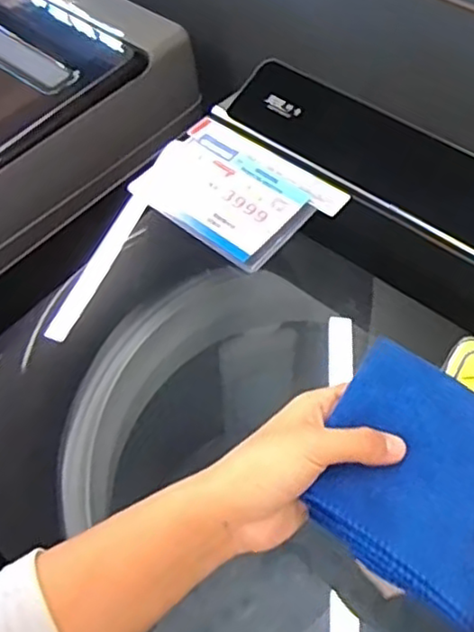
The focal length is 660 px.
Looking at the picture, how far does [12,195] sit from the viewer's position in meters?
0.716

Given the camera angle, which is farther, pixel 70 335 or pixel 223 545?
pixel 70 335

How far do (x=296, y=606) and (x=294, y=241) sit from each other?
56.5 cm

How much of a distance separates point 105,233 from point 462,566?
1.323 ft

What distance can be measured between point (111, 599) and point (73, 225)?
33.6cm

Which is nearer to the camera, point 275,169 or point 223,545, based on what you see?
point 223,545

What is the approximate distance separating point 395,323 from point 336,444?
30.7 cm

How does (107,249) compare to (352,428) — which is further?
(107,249)

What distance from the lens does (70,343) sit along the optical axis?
63.9 centimetres

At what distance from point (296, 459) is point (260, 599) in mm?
633

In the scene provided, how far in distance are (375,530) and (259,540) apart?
6.8 cm

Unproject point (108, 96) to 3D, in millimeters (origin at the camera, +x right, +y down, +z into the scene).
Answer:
(-150, -258, 748)

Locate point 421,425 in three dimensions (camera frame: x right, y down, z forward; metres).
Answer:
(0.109, 0.063, 0.398)

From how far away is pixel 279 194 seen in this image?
61.8 centimetres

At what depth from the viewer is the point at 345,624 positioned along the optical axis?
92.2 centimetres

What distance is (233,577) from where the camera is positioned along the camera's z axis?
3.150ft

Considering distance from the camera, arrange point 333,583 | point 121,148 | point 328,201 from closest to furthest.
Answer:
point 328,201, point 121,148, point 333,583

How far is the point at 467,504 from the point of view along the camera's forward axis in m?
0.379

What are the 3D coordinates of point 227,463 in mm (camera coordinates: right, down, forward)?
(-5, 84, 404)

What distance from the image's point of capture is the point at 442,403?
402 millimetres

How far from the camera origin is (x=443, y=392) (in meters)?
0.406

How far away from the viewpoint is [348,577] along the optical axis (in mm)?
937

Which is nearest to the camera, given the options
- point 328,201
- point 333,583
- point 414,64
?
point 328,201
